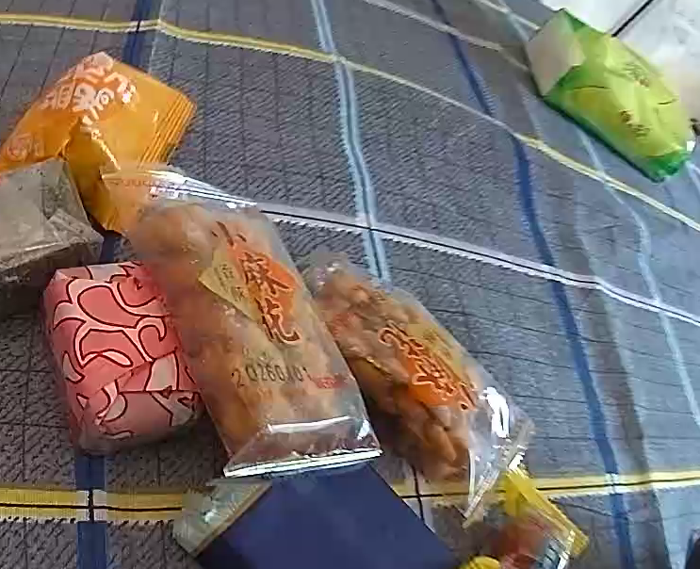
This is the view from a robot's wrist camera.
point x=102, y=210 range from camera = 6.9 inches
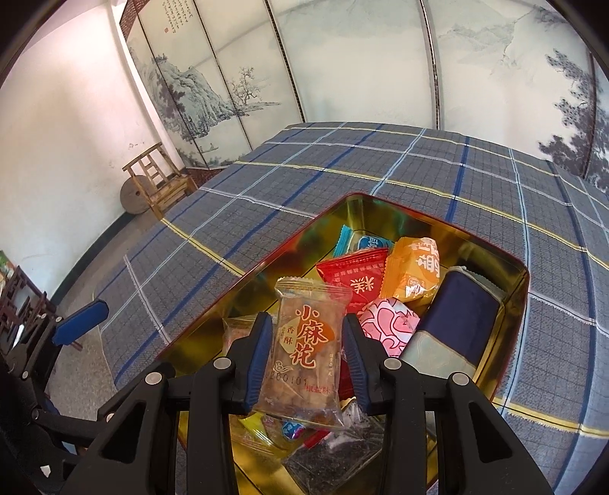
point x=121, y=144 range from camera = 73.3 inches
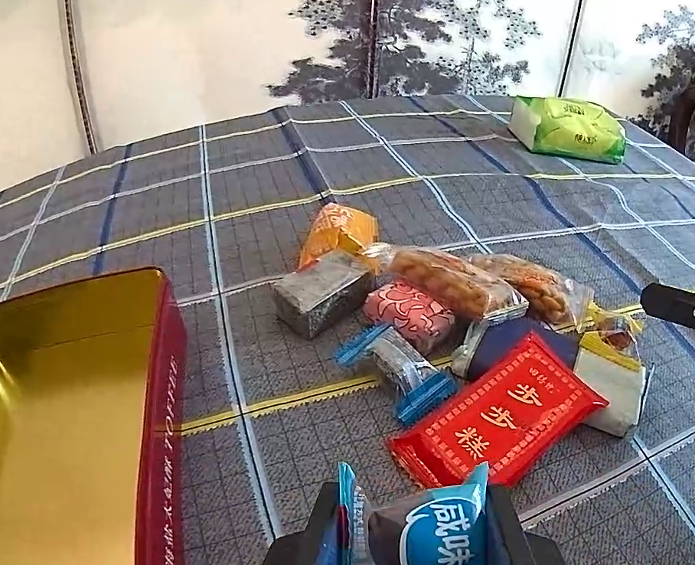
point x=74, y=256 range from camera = 15.4 inches
